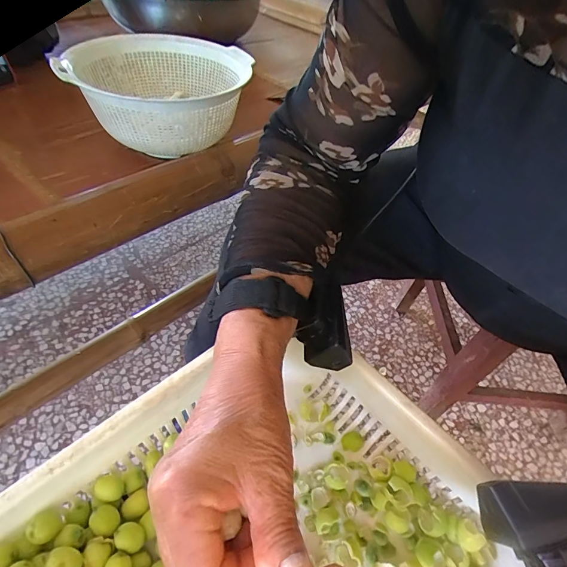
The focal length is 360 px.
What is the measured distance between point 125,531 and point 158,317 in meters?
0.325

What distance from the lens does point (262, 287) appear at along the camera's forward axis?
0.771 ft

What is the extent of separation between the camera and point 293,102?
0.279 m

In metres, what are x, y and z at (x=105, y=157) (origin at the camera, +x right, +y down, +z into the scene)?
(-0.211, -0.150, 0.424)

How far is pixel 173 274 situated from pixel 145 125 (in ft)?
1.685

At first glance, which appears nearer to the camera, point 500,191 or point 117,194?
point 500,191

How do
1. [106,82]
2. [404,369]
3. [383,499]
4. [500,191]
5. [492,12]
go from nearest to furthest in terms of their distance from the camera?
[492,12] < [500,191] < [383,499] < [106,82] < [404,369]

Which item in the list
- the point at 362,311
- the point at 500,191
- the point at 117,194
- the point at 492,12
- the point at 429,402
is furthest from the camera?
the point at 362,311

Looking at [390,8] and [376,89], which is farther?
[376,89]

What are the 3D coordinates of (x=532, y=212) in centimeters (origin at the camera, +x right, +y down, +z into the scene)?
(14.1, -4.0, 20.3)

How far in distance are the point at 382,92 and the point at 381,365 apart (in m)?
0.635

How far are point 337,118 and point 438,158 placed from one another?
0.240 feet

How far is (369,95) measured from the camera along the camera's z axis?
22.4cm

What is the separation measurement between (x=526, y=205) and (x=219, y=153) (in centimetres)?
34.4

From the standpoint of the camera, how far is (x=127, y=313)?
0.778 metres

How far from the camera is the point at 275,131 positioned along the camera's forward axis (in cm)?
29.1

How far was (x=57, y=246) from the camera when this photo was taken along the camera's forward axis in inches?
12.73

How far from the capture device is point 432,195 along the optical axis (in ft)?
0.843

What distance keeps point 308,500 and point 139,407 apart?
14.8 centimetres

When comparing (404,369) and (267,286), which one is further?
(404,369)

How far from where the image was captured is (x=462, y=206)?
0.772 ft

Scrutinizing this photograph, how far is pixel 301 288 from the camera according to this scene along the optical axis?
0.258 meters

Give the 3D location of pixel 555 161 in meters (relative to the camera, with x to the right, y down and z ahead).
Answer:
(0.138, -0.062, 0.181)
